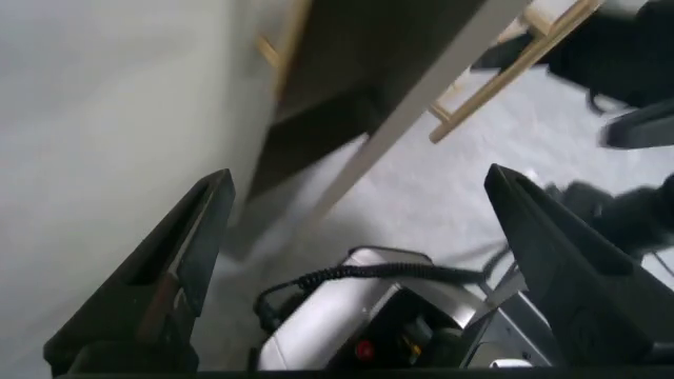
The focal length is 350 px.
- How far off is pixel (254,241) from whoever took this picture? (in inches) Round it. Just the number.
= 30
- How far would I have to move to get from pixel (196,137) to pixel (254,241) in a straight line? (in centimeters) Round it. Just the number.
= 51
